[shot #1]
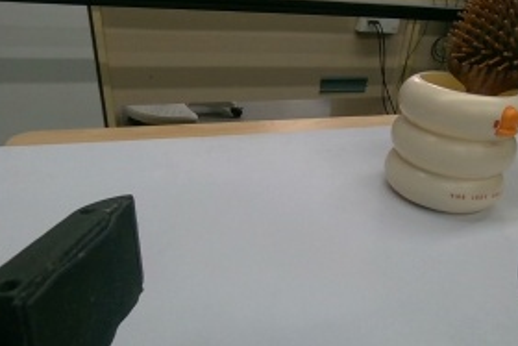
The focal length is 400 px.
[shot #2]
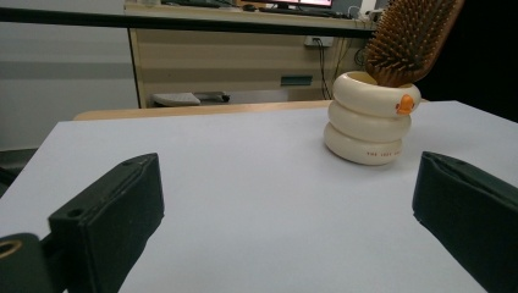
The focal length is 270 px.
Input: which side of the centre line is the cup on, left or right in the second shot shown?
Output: Right
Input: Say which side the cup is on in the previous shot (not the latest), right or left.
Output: Right
